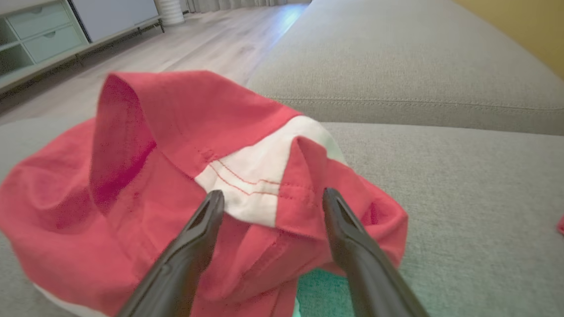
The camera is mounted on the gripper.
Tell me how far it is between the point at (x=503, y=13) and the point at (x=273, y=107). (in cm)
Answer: I'd say 85.4 cm.
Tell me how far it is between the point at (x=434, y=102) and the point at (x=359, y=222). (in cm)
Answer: I'd say 36.5 cm.
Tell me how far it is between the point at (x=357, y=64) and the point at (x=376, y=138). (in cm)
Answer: I'd say 24.3 cm.
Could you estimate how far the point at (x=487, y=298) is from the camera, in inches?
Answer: About 4.5 in from the camera.
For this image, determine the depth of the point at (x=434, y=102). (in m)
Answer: About 0.374 m.
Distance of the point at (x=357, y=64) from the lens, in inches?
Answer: I'd estimate 17.3 in.
